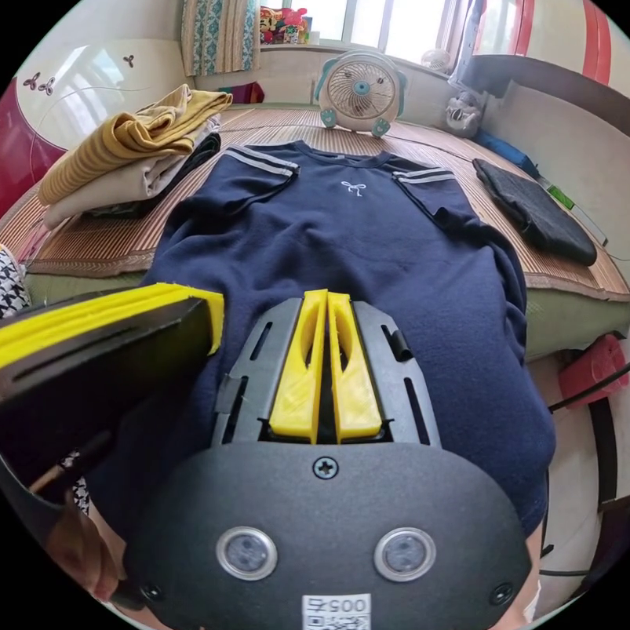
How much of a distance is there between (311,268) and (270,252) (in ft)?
0.161

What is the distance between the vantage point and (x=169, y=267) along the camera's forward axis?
0.201 m

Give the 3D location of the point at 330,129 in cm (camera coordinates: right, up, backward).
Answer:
(4.3, 67.1, -61.9)

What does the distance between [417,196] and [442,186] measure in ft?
0.321

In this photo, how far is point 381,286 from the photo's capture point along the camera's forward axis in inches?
8.81

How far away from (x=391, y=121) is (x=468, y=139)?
119.8 centimetres

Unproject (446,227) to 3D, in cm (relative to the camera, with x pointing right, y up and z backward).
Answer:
(20.1, 13.2, -28.0)

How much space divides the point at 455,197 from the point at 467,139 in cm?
156.9

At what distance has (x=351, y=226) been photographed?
279 mm

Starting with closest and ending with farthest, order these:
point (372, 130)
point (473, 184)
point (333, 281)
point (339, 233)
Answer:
point (333, 281) → point (339, 233) → point (473, 184) → point (372, 130)

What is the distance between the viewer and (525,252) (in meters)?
0.280

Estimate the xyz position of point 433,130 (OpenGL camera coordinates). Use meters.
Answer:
(0.781, 1.245, -1.013)

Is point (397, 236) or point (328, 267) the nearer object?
point (328, 267)

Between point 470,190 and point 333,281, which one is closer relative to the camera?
point 333,281

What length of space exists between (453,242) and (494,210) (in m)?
0.250

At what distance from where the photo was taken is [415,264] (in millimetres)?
248

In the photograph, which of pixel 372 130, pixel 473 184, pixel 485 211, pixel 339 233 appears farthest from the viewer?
pixel 372 130

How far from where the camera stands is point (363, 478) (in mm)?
44

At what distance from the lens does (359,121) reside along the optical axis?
0.575m

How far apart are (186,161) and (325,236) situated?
0.357 meters

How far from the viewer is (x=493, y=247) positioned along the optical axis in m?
0.251

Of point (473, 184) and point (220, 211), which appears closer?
point (220, 211)

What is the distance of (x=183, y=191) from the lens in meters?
0.314
